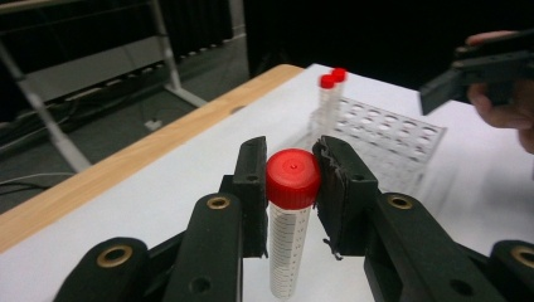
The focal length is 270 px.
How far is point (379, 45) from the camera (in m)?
1.01
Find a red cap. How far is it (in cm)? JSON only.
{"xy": [294, 173], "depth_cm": 9.2}
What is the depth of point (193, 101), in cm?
172.9
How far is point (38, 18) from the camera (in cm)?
143.2
